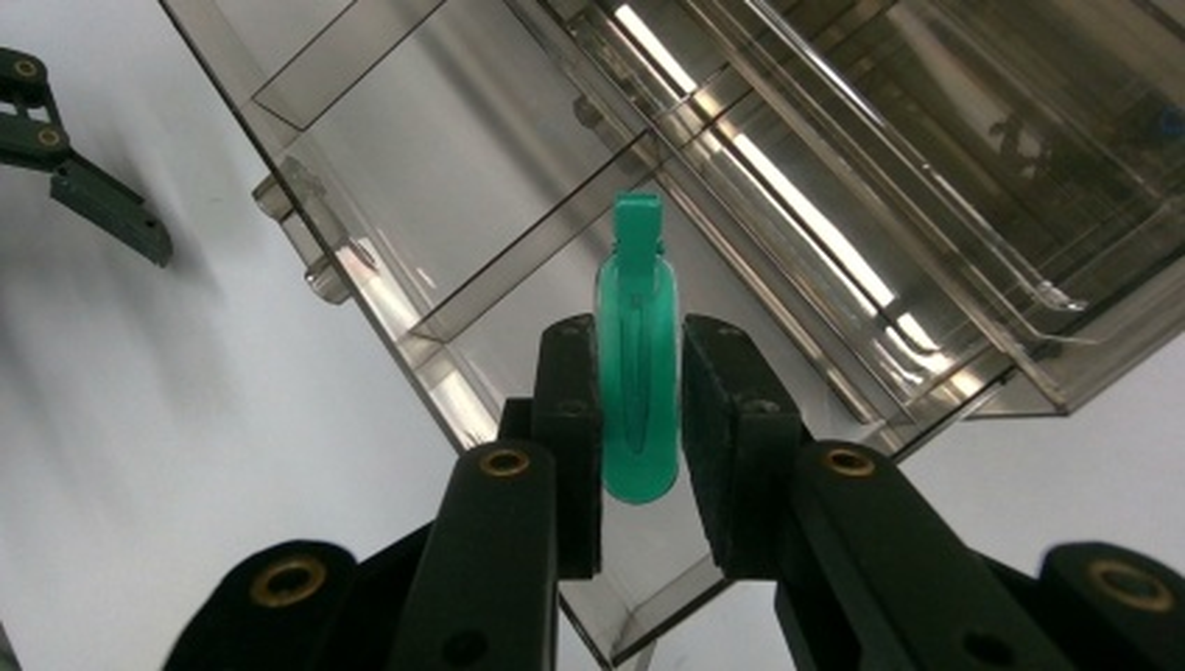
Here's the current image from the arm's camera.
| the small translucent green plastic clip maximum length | 4.9 centimeters |
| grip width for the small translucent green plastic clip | 1.2 centimeters |
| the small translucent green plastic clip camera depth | 9.5 centimeters |
